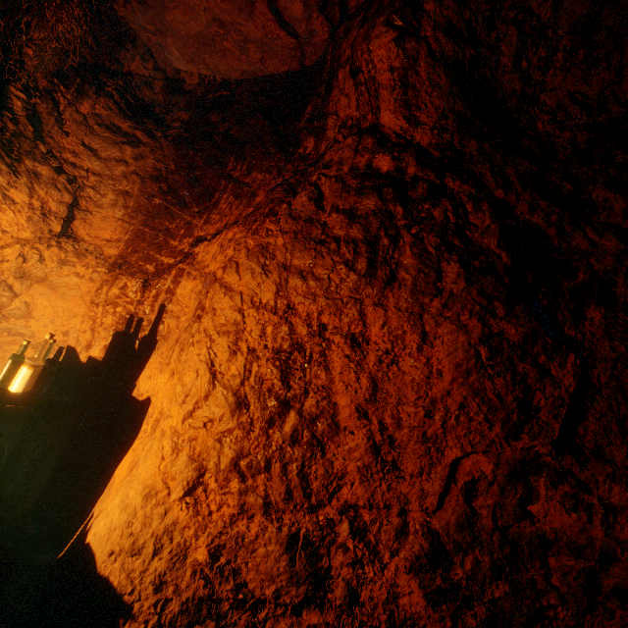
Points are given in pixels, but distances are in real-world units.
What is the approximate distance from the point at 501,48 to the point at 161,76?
360 centimetres

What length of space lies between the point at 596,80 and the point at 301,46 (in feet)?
7.18

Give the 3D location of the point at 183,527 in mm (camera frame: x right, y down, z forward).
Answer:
(-779, 1279, 1882)

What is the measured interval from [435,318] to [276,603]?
186 centimetres

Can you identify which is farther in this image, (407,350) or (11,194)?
(11,194)

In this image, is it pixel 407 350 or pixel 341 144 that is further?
pixel 341 144

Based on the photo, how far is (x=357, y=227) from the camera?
204 cm

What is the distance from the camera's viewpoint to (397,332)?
1.92 meters

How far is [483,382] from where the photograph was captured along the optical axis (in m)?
1.71

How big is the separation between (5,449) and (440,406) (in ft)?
9.23

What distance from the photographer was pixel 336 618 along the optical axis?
5.75 ft

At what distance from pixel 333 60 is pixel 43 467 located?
382cm

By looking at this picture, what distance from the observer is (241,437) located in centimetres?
204

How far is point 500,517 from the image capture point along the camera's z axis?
5.57 ft

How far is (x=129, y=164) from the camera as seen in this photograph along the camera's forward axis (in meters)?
3.32

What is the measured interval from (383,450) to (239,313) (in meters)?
1.30

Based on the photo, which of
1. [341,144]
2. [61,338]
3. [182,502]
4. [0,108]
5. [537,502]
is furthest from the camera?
[61,338]

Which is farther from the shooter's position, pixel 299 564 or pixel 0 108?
pixel 0 108

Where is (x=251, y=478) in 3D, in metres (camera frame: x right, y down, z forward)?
(-0.39, 1.03, 1.97)

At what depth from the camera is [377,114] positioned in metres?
2.09

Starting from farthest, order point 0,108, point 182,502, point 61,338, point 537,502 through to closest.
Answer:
point 61,338, point 0,108, point 182,502, point 537,502

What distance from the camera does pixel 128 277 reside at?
123 inches

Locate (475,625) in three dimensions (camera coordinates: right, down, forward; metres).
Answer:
(0.85, 1.63, 1.65)
